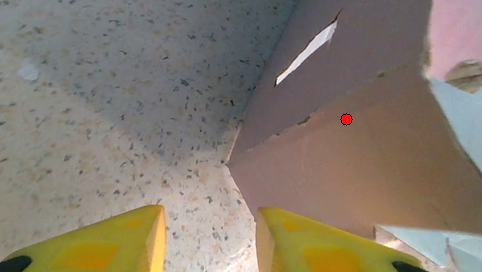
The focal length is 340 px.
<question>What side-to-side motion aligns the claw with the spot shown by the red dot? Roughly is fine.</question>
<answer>From here, 3 cm to the right.</answer>
